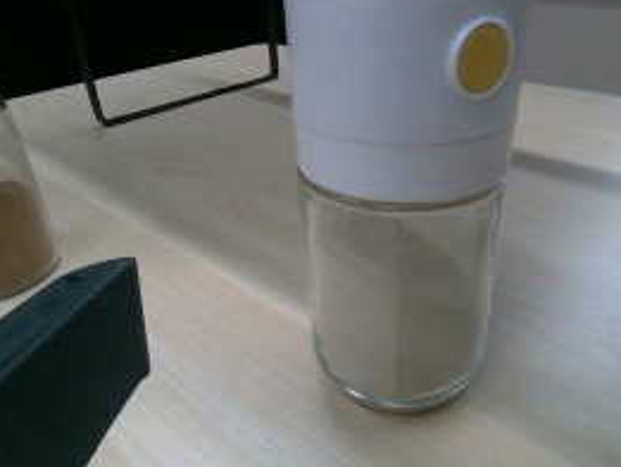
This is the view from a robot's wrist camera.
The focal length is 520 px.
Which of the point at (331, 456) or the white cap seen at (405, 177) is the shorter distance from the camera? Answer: the white cap seen at (405, 177)
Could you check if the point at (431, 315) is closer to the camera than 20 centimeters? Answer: yep
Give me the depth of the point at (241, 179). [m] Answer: 0.370 meters
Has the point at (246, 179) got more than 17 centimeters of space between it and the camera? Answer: yep
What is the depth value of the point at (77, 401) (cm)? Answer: 7.4 centimeters
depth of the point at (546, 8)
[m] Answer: 1.455 meters
